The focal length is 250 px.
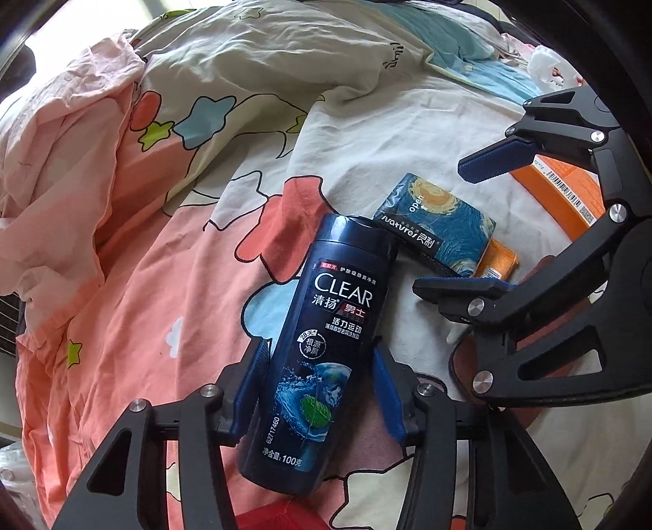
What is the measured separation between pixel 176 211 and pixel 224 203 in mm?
54

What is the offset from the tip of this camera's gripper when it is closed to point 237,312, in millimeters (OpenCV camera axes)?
(-46, -15, 10)

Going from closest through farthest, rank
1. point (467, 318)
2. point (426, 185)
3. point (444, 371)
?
point (467, 318)
point (444, 371)
point (426, 185)

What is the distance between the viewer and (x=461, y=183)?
150 mm

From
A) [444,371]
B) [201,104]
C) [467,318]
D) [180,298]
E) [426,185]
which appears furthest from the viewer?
[201,104]

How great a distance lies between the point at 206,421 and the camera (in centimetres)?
6.1

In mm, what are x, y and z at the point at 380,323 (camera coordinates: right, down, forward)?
(33, 23, 123)

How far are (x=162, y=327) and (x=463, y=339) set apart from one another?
18.0 cm

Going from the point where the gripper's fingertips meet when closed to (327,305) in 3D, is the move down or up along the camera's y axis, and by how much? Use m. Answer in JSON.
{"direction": "up", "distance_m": 0.024}

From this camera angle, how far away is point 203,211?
18.9 centimetres

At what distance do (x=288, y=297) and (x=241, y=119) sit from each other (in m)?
0.177

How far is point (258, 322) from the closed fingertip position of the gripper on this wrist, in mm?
35

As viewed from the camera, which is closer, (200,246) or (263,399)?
(263,399)

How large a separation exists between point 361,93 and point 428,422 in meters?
0.302

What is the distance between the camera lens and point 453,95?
194mm

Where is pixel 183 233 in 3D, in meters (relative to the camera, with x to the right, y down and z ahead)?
(-0.107, -0.036, 0.180)

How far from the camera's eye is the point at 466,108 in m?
0.186

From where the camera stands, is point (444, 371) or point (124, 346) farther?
point (124, 346)

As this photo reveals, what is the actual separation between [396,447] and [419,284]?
0.078 m

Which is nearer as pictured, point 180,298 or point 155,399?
point 155,399

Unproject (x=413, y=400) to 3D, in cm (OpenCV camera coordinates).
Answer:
(3.3, 4.0, 7.3)

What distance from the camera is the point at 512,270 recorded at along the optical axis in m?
0.116

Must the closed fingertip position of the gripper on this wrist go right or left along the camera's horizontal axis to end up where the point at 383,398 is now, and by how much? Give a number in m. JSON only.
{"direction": "right", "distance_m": 0.026}

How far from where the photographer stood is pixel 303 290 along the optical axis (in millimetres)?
109

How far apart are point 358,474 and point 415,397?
5.8 cm

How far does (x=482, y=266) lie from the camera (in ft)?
0.373

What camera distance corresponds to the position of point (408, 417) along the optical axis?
67 mm
